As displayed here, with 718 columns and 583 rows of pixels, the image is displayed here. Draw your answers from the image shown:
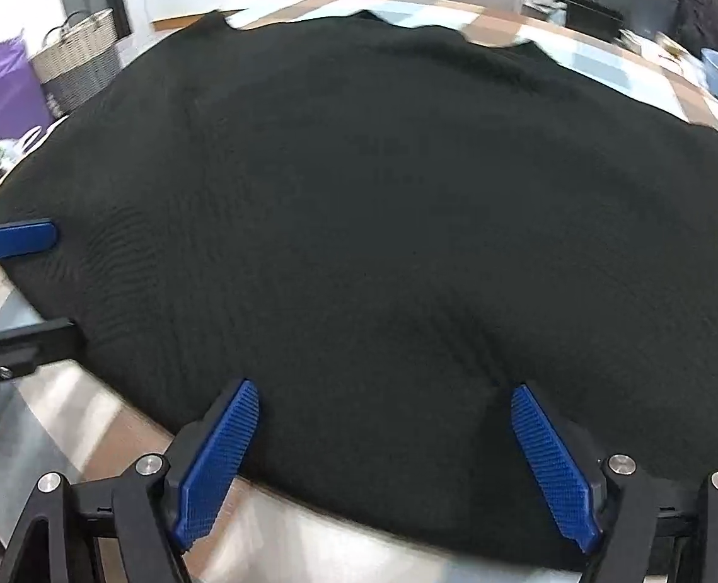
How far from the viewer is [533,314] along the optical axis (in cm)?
12.1

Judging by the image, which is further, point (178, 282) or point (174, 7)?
point (174, 7)

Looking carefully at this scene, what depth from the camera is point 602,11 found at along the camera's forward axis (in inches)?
24.55

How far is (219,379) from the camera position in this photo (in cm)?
11.9

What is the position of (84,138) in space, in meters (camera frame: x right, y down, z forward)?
(-0.211, -0.114, 0.219)

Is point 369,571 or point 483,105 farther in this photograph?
point 483,105

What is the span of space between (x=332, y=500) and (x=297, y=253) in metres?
0.088

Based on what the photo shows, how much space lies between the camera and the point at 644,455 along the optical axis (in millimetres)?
91

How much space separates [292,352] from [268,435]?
0.093ft

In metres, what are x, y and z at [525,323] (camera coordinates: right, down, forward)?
(0.055, 0.011, 0.119)

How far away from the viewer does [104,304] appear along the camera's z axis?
0.447ft

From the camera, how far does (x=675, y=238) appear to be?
0.136 meters

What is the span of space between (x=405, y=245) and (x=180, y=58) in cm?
29.9

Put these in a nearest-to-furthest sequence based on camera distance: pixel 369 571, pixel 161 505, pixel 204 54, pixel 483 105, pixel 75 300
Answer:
1. pixel 161 505
2. pixel 369 571
3. pixel 75 300
4. pixel 483 105
5. pixel 204 54

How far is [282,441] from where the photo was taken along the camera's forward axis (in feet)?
0.352

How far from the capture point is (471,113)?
0.626 feet

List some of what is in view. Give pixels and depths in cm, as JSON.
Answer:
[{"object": "checked tablecloth", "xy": [306, 565], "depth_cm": 8.7}, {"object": "black garment", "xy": [401, 244], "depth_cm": 14.1}]

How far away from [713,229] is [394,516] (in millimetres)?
209
